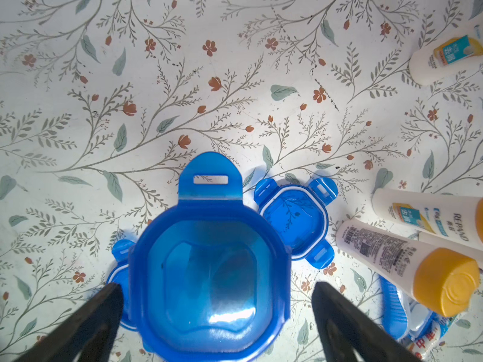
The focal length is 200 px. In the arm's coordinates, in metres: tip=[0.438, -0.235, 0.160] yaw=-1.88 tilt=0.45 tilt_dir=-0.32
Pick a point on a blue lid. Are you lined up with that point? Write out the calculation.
Blue lid: pixel (211, 250)
Spot straight below the gripper: (222, 222)
Offset right in the picture ~ -0.006 m
Offset up in the picture ~ 0.015 m (as if seen from straight overhead; perspective puts the point's pixel below the landing spot)
Picture right, in the arm's axes = (cos(yaw), sin(yaw)) = (cos(-1.88), sin(-1.88)) = (-0.304, -0.953)
Picture up, in the arm's axes = (-sin(yaw), cos(yaw)) = (0.953, -0.304)
Move = offset right * picture right + offset up * picture up = -0.006 * (-0.304, -0.953) + 0.015 * (0.953, -0.304) = (0.016, 0.001) m
Goal = tip + move = (0.438, -0.235) + (0.016, 0.001) = (0.454, -0.234) m
Length of the move = sqrt(0.016**2 + 0.001**2) = 0.016 m
Lined up (within 0.02 m)? 0.016 < 0.02, so yes
